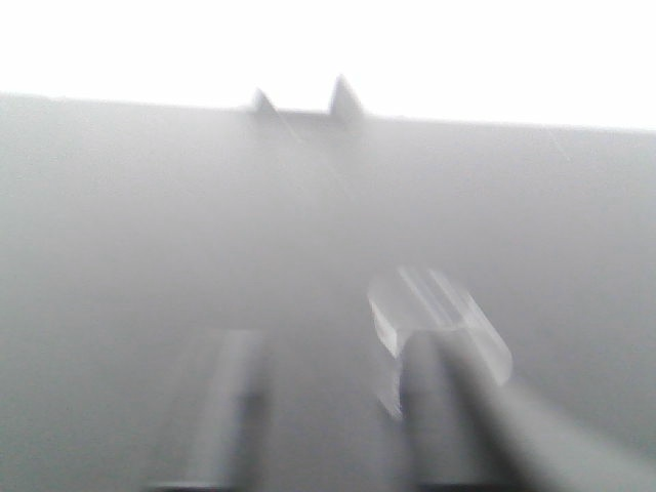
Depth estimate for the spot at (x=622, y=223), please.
20.2 in
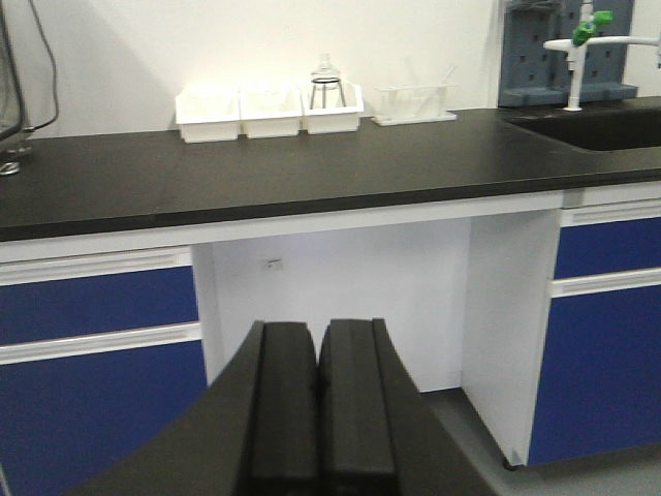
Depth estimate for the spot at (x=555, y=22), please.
59.0 in
